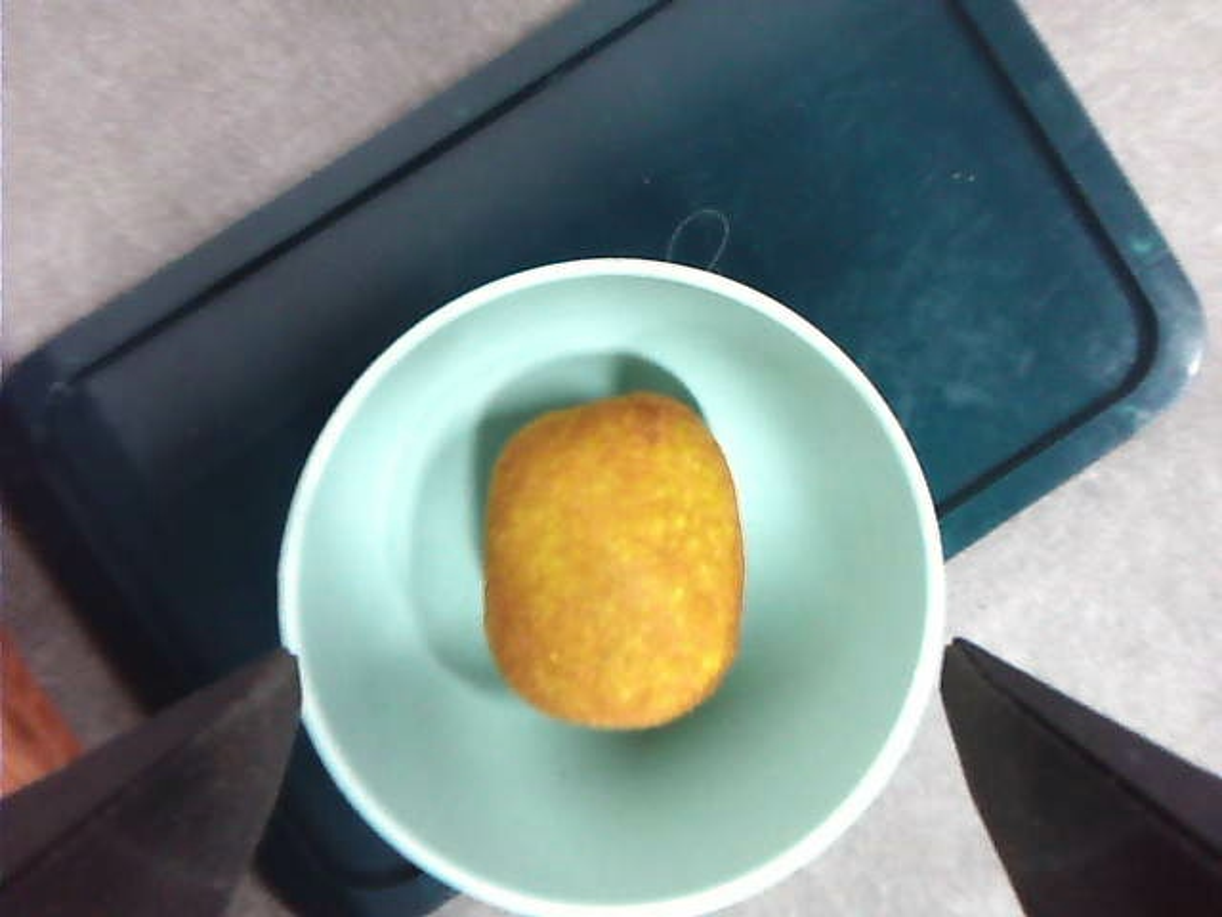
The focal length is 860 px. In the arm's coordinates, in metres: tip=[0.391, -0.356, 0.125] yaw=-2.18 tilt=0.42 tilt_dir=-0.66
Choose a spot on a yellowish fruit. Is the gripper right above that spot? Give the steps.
Yellowish fruit: at (615, 558)
Going straight down, the gripper lands at: (626, 626)
Gap right in the picture ≈ -0.002 m
Gap up in the picture ≈ 0.013 m
Picture right, in the arm's axes = (cos(yaw), sin(yaw)) = (cos(-2.18), sin(-2.18)) = (-0.572, -0.820)
Picture up, in the arm's axes = (-sin(yaw), cos(yaw)) = (0.820, -0.572)
Move = gap right * picture right + gap up * picture up = -0.002 * (-0.572, -0.820) + 0.013 * (0.820, -0.572) = (0.012, -0.006) m
Goal = tip + move = (0.391, -0.356) + (0.012, -0.006) = (0.403, -0.362) m
Length of the move = sqrt(0.012^2 + (-0.006)^2) = 0.013 m
Lined up (within 0.02 m)? 0.013 < 0.02, so yes
